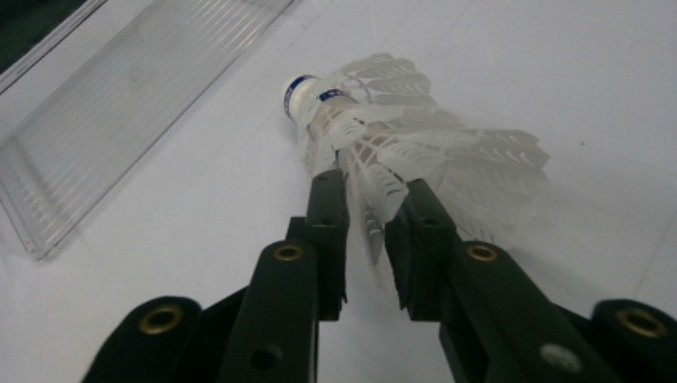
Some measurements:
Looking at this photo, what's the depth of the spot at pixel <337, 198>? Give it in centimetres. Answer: 8.9 cm or so.
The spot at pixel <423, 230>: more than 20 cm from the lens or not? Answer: no
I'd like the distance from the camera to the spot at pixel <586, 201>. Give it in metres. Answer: It's about 0.130 m away.
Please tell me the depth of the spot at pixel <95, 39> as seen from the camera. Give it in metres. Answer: 0.325 m.
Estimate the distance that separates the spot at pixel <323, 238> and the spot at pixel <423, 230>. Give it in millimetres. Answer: Around 22 mm, point to point.
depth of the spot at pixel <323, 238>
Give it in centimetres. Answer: It's roughly 7.7 cm from the lens.
